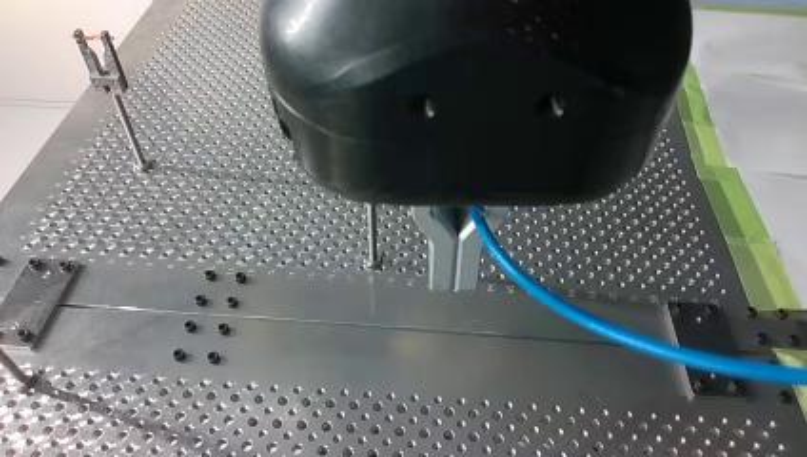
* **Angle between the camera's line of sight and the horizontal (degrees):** 47
